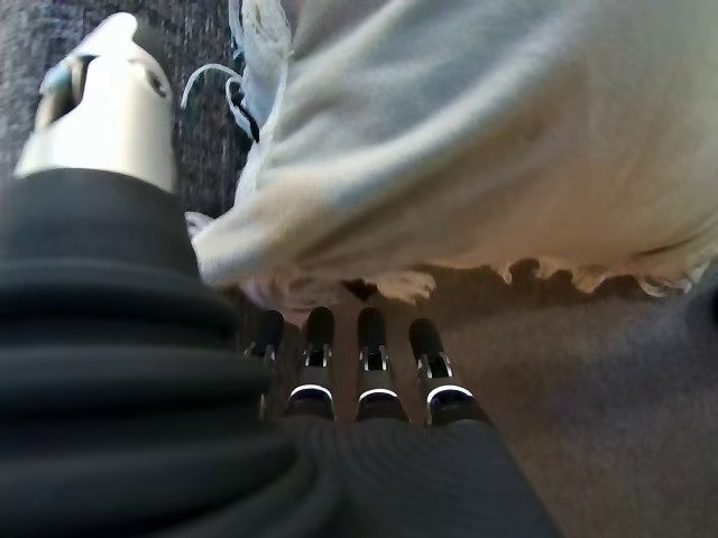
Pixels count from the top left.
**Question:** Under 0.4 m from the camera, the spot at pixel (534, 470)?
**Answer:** yep

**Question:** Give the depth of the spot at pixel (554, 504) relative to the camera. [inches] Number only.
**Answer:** 10.6

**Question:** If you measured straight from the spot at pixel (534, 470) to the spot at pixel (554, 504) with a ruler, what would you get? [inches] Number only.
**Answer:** 0.9

